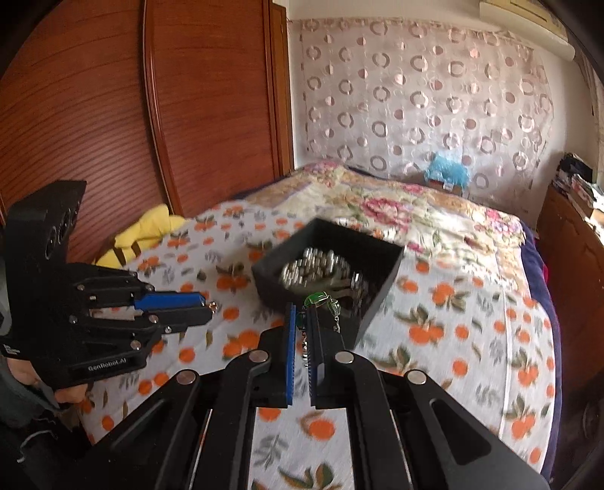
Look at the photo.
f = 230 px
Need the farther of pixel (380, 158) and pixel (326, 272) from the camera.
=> Pixel (380, 158).
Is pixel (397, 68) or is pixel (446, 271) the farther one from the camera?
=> Pixel (397, 68).
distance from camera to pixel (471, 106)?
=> 1142 millimeters.
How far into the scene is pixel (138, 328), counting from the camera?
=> 104 millimeters.
